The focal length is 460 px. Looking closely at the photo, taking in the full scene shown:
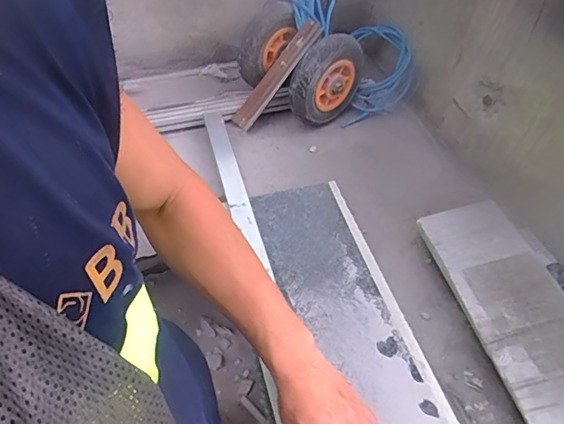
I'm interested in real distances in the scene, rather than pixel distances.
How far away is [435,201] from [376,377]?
0.35 m

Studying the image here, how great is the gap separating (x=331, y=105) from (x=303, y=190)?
0.23 meters

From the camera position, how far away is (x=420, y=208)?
2.707 ft

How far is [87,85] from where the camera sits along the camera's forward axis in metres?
0.28

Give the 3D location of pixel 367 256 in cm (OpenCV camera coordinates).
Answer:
(14.1, 7.3, 75.5)

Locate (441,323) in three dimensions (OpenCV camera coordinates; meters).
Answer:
(0.236, 0.165, 0.680)

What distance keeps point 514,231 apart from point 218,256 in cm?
51.3

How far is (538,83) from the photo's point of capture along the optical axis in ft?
2.25

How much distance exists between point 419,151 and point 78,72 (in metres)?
0.78

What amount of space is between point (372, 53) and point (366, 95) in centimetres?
17.6

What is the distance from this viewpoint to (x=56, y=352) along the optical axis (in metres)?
0.18

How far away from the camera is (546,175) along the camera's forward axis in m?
0.71

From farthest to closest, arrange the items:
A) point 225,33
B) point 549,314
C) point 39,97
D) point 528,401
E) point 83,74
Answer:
point 225,33 > point 549,314 > point 528,401 > point 83,74 > point 39,97

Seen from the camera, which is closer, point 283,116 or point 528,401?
point 528,401

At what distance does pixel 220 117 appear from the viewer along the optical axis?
94.5 cm

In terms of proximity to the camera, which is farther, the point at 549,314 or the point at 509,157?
the point at 509,157

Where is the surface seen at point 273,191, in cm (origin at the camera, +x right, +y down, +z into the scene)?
(-1.7, -3.8, 85.9)

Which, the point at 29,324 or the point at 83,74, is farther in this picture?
the point at 83,74

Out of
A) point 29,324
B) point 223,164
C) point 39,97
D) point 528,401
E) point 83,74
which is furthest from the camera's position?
point 223,164

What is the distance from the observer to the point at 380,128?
1.00 m

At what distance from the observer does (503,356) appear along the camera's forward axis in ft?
1.96

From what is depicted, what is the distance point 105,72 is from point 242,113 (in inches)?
27.58

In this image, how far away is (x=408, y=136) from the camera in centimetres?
97.5
